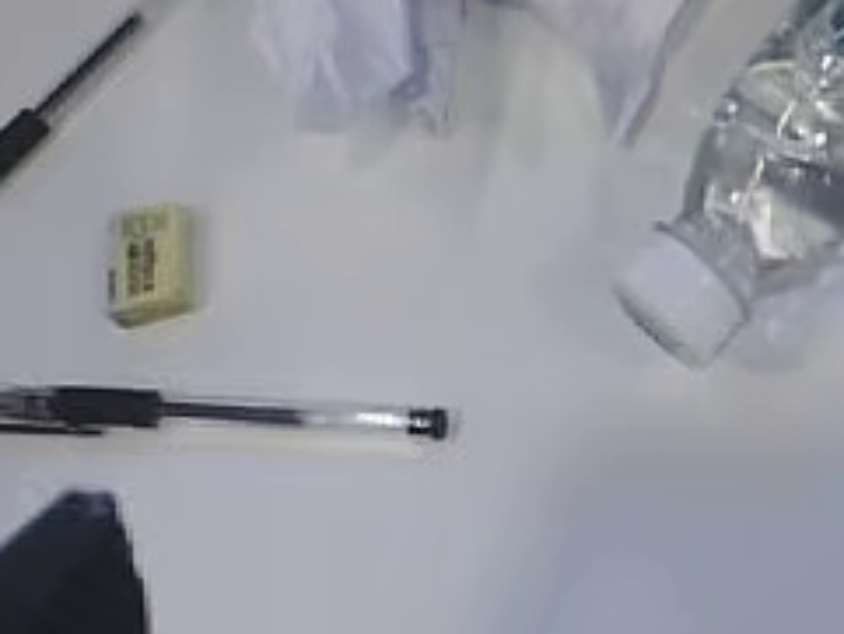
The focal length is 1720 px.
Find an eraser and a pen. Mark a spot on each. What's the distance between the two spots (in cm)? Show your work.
Eraser: pixel (148, 278), depth ≈ 48.7 cm
Pen: pixel (1, 155), depth ≈ 53.1 cm
Offset in the image plane ≈ 6.6 cm
Depth offset = 53.1 − 48.7 = 4.4 cm
Distance = √(offset in the image plane² + depth offset²) = √(6.6² + 4.4²) = 7.9 cm
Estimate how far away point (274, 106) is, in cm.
52.4
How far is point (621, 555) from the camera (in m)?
0.425
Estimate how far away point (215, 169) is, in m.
0.518
